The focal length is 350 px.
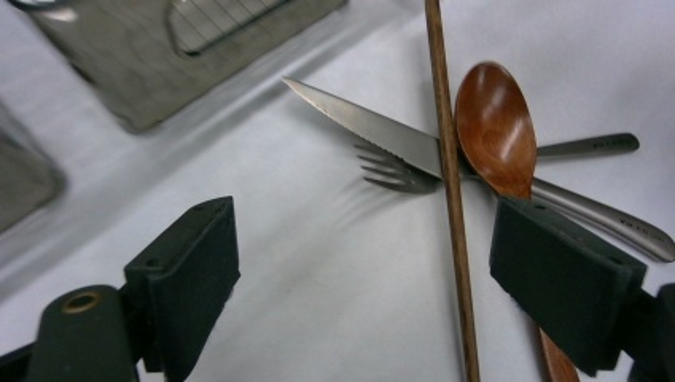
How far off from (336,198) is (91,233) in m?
0.11

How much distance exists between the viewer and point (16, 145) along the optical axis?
121 millimetres

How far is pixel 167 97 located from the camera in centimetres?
15.3

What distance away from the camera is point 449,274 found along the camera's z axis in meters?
0.17

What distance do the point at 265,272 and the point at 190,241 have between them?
0.09 metres

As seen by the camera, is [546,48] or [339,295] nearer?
[339,295]

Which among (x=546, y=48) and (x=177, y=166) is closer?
(x=177, y=166)

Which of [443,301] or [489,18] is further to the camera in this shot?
[489,18]

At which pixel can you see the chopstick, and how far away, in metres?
(451, 198), 0.168 metres

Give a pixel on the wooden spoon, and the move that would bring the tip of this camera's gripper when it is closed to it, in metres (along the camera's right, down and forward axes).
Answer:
(494, 126), offset (0.068, -0.039, 0.056)

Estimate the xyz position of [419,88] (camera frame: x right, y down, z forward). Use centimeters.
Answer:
(4.8, -6.0, 20.1)

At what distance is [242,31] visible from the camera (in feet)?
0.51

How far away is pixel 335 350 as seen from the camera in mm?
148

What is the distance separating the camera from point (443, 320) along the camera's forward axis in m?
0.16

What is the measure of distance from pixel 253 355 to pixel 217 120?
4.35 inches

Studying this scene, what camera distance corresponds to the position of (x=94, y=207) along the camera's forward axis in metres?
0.15

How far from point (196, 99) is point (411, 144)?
0.361 feet

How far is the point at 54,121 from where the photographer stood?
0.16 meters

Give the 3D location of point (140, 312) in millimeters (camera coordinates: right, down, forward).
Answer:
(-36, 22, 63)
